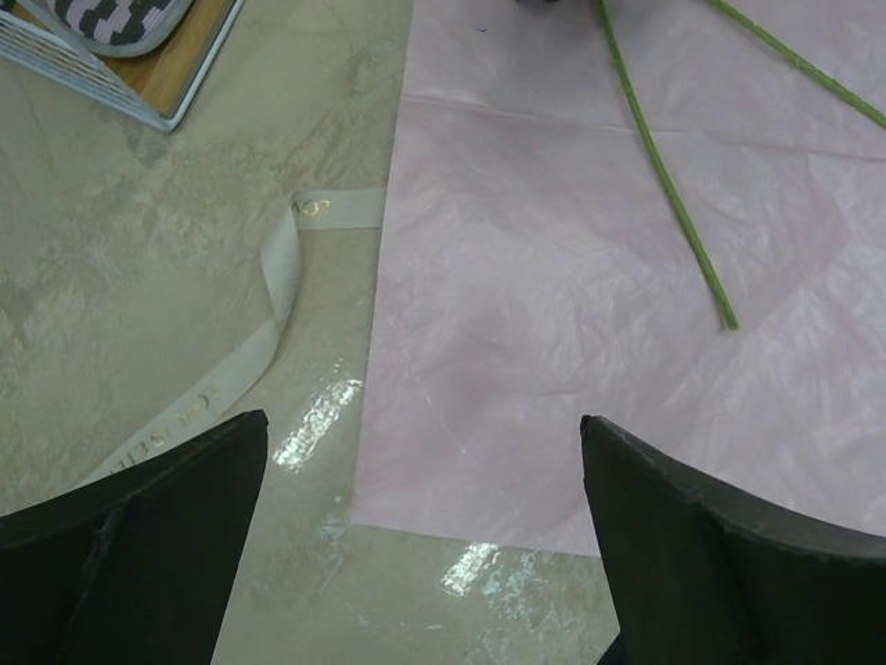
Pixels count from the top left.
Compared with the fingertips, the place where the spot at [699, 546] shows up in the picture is lower.
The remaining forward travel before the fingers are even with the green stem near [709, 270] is 17.3 centimeters.
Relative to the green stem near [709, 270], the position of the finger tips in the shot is lower.
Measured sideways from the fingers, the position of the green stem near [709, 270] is 17.1 centimeters to the right.
